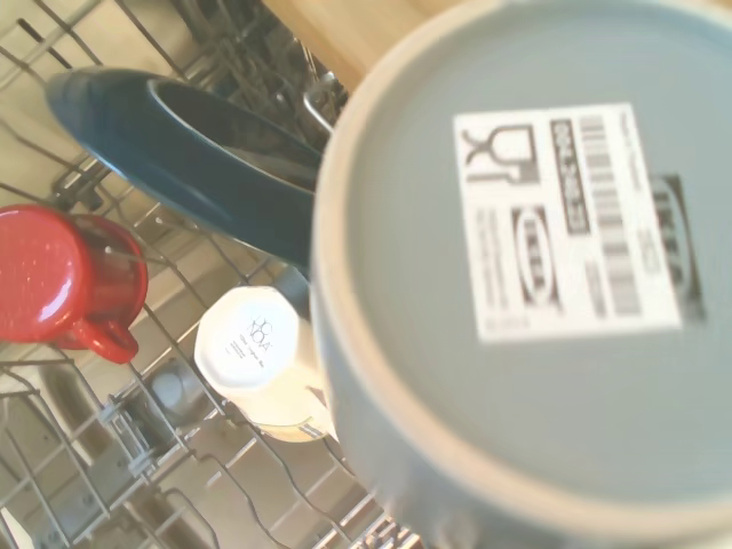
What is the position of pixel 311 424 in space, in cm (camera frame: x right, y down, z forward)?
(-3.7, 8.5, 39.9)

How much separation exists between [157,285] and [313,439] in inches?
6.85

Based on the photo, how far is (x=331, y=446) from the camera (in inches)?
18.52

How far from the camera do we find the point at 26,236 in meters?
0.408

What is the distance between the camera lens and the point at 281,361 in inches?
13.97

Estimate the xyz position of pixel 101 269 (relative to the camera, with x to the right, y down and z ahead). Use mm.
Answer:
(-169, -6, 425)

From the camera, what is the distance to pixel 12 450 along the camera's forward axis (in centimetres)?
48.2

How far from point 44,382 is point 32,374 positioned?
1.1cm

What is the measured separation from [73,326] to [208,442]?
123 mm

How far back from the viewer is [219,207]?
302 mm

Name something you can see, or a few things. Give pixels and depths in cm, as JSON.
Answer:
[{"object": "dark blue dish", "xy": [184, 160], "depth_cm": 30.9}]

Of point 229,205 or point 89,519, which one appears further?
point 89,519

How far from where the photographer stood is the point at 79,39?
432 mm

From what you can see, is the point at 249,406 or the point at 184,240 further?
the point at 184,240

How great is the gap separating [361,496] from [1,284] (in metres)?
0.262

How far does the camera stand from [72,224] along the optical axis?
1.378 ft

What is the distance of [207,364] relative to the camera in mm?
365
